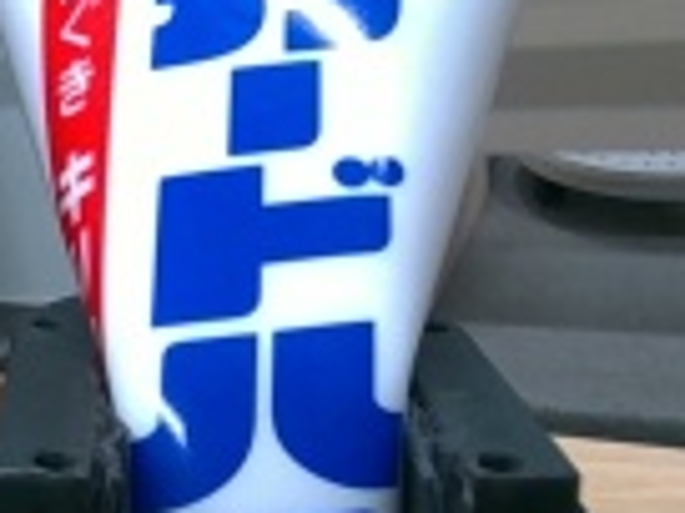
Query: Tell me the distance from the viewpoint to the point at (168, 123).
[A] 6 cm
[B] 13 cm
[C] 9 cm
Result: [C]
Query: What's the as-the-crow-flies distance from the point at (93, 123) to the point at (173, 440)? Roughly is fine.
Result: 3 cm
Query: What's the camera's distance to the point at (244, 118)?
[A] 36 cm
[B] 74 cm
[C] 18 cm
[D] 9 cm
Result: [D]
